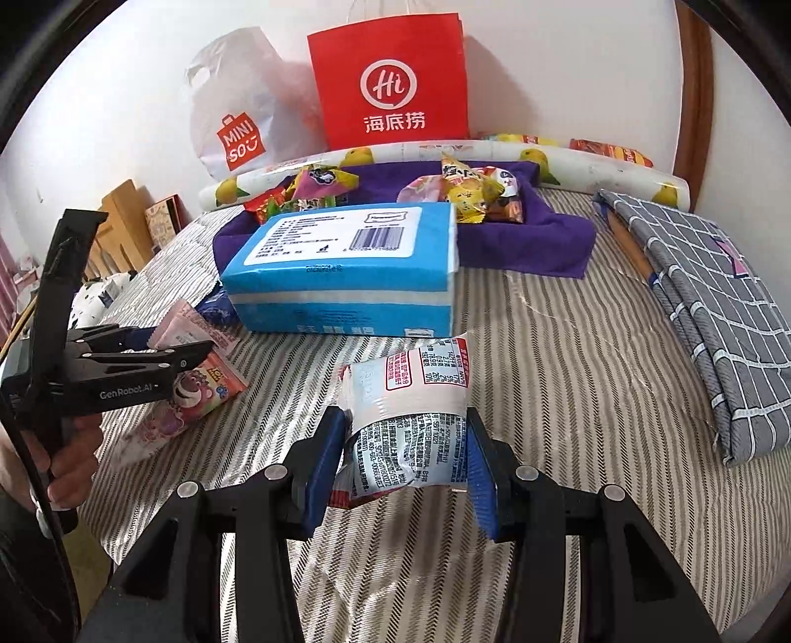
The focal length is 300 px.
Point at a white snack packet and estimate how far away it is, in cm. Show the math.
Pixel: (405, 402)
Endpoints: (351, 419), (465, 423)
Size in pixels = √((465 - 351)² + (423 - 419)²) = 114 px
Physical size ≈ 4.1 cm
Depth = focal length × physical size / size in pixels = 300 × 4.1 / 114 = 10.8 cm
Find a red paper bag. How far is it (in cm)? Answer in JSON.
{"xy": [391, 79], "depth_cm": 32.4}
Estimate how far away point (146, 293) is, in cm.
30.3
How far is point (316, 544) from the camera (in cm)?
11.5
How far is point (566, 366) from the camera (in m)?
0.168
